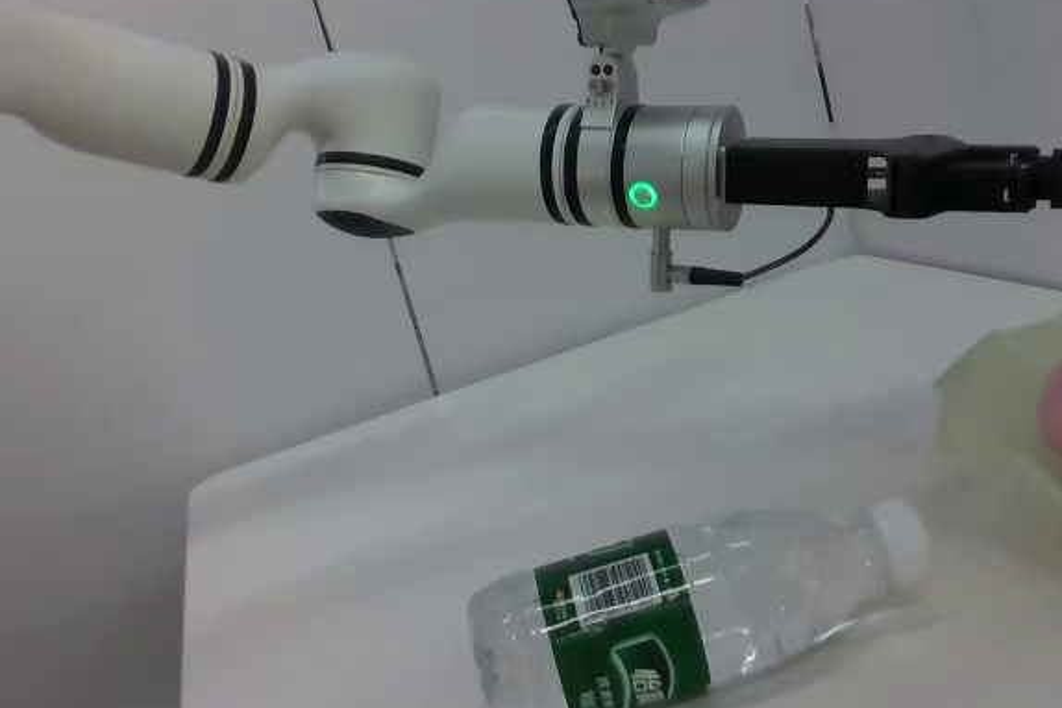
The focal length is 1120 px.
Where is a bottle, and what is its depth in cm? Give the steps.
Position in the image: (703, 614)
Endpoints: (480, 671), (924, 541)
Size in pixels = sqrt((924 - 480)^2 + (671 - 541)^2) = 463 px
Physical size ≈ 17.2 cm
Distance from the camera = focal length * physical size / size in pixels = 1120 * 17.2 / 463 = 41.6 cm
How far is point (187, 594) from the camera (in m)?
0.648
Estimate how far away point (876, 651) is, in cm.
42.5
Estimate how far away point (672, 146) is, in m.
0.490
